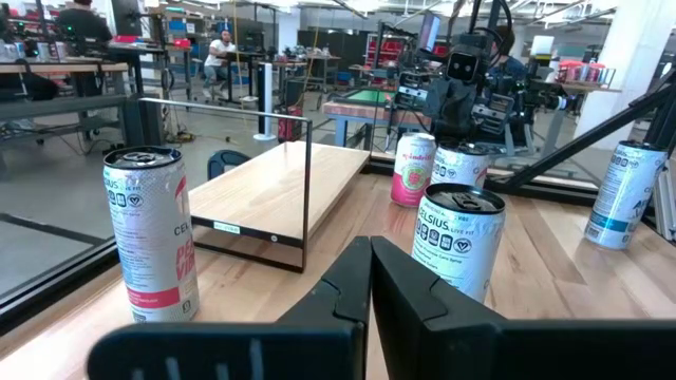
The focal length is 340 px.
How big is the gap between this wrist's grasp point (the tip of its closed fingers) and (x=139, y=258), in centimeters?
23.4

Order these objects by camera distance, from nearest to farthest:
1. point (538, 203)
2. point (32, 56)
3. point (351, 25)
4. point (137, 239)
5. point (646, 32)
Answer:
point (137, 239)
point (538, 203)
point (32, 56)
point (646, 32)
point (351, 25)

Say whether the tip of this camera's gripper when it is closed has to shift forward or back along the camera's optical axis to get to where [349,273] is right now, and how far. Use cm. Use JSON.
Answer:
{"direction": "back", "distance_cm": 3.3}

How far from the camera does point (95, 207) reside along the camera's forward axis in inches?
90.62

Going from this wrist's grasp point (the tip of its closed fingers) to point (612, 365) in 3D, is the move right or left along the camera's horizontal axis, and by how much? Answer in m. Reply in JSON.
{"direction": "right", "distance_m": 0.019}

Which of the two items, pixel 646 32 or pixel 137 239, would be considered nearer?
pixel 137 239

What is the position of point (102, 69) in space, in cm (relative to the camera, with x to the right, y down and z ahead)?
(-212.1, -110.6, 302.4)

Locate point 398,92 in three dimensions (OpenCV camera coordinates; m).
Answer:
(0.099, -0.171, 0.581)

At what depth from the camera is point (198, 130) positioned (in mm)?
4071

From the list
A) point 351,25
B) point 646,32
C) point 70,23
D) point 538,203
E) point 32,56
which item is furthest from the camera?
point 351,25

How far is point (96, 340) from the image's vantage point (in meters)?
0.292

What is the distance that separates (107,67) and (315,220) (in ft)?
11.697

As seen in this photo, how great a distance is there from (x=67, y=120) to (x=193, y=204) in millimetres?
3993

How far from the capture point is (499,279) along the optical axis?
42.8 cm

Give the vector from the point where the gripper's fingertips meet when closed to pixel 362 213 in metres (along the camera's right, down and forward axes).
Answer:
(0.028, 0.016, 0.466)

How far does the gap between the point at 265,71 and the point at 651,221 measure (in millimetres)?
3871

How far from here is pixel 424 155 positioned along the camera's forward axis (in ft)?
1.850

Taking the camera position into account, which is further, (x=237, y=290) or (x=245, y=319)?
(x=237, y=290)

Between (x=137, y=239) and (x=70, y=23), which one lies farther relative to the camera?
(x=70, y=23)

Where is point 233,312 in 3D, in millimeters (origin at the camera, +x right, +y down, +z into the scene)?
(-105, 119, 336)

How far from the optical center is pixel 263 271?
0.404m

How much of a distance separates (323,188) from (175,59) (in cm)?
494.8

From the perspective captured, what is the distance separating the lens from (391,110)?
1.712 m

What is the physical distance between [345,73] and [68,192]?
3.312 metres

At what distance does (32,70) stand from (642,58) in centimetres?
549.3

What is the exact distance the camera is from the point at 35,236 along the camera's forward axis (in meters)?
1.919

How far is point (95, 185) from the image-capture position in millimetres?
2655
